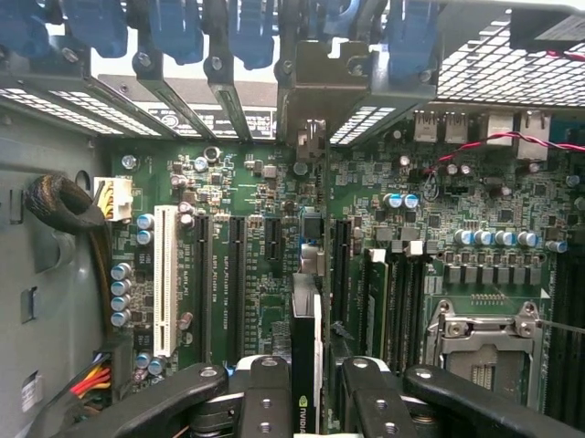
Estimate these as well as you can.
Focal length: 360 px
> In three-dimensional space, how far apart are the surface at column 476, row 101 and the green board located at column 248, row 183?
129 millimetres
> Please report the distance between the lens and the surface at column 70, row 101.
128 millimetres
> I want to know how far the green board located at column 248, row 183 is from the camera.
214 millimetres
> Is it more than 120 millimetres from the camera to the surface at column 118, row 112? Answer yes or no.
yes
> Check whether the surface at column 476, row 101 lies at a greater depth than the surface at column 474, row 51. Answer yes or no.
yes
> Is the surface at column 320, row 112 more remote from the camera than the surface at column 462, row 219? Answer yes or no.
no
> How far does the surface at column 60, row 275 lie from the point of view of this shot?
175 millimetres
